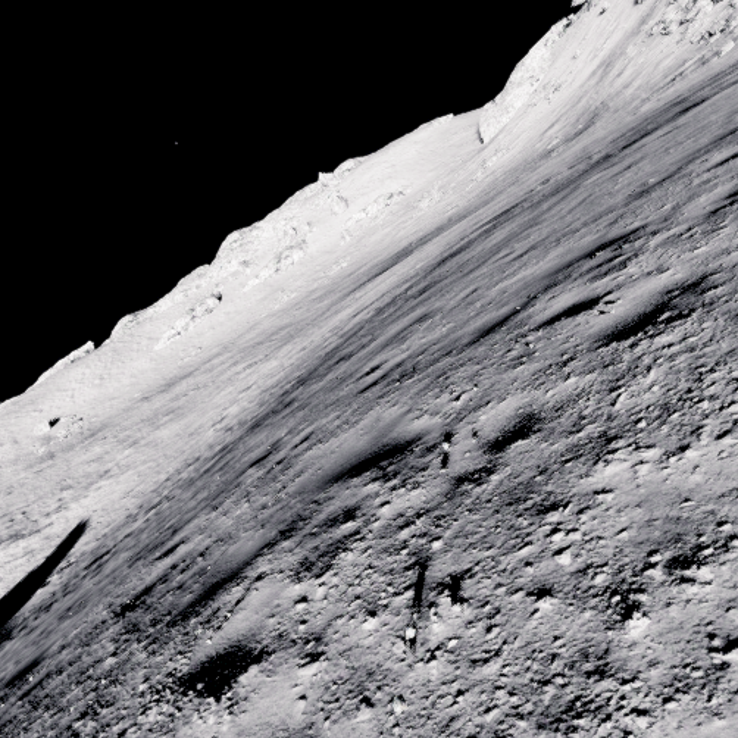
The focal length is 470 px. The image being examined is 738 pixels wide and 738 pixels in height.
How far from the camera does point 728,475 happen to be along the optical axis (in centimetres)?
196

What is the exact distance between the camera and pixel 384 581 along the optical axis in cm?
259

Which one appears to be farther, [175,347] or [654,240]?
[175,347]

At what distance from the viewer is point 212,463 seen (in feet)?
46.7

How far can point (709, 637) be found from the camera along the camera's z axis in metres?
1.49

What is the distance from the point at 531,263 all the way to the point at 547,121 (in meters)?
49.9

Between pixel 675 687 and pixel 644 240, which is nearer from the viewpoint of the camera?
pixel 675 687

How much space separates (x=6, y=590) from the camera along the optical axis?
25626 millimetres

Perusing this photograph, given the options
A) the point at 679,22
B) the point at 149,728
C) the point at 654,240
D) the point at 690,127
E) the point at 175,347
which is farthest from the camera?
the point at 175,347

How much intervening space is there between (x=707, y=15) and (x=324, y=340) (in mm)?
36707

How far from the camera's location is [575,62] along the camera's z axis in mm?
52408

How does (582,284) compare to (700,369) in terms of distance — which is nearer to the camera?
(700,369)

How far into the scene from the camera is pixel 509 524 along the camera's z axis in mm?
2429

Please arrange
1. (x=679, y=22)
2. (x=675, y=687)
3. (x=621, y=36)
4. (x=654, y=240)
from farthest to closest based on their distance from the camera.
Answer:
(x=621, y=36) → (x=679, y=22) → (x=654, y=240) → (x=675, y=687)

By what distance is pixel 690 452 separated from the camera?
218 centimetres

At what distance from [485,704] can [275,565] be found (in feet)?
6.99

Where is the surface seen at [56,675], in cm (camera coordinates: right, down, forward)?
(-330, 323, 474)

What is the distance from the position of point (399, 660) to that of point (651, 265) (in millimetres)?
4176

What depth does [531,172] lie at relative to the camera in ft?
120

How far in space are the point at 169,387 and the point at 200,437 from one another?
2945cm

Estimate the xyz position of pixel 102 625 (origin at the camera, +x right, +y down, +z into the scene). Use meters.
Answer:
(-3.17, 3.04, 5.35)

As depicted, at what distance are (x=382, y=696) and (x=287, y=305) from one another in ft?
191

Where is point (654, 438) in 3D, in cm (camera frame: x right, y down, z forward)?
(139, 34, 238)
